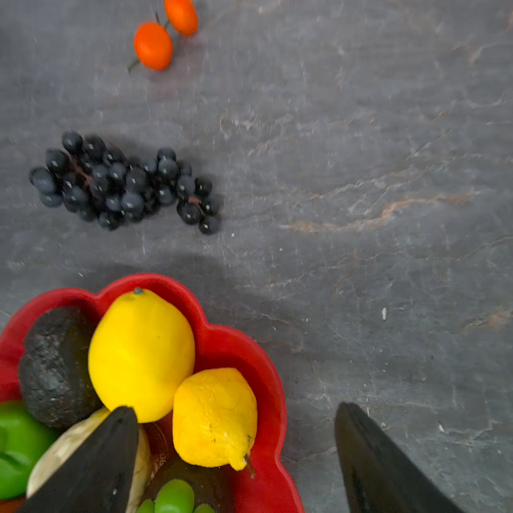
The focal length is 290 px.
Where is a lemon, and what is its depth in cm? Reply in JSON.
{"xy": [142, 344], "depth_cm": 17.6}
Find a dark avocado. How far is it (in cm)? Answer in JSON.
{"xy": [60, 398], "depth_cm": 18.7}
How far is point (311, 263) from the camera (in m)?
0.256
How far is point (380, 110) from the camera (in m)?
0.297
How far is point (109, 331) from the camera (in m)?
0.181
